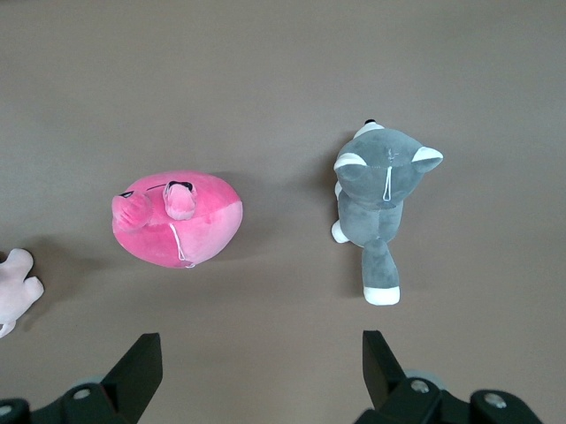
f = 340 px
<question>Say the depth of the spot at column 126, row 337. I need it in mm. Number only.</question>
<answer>617</answer>
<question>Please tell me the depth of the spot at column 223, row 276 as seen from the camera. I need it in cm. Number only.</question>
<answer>61.0</answer>
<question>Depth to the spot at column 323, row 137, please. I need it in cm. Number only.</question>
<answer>58.8</answer>
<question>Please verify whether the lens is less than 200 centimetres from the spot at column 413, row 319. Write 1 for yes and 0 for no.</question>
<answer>1</answer>
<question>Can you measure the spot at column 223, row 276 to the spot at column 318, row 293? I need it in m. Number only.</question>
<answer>0.173</answer>
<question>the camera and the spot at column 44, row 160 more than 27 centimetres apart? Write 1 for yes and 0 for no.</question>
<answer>1</answer>
